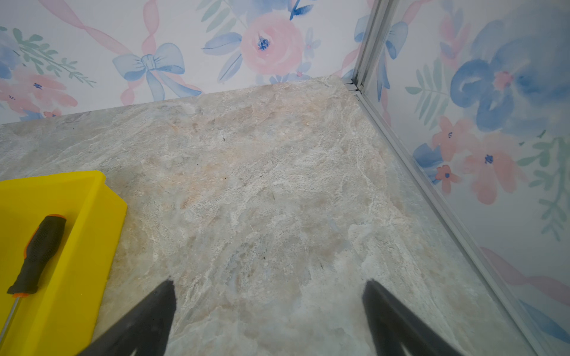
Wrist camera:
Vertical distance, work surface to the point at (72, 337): 38 millimetres
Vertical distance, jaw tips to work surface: 182 millimetres
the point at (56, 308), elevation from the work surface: 72 millimetres
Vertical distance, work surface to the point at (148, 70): 59 millimetres
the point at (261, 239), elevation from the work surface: 0 millimetres
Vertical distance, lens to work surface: 288 millimetres
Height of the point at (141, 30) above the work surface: 129 millimetres
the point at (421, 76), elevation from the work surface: 74 millimetres
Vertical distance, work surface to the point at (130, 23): 140 millimetres
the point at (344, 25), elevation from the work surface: 98 millimetres
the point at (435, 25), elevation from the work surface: 141 millimetres
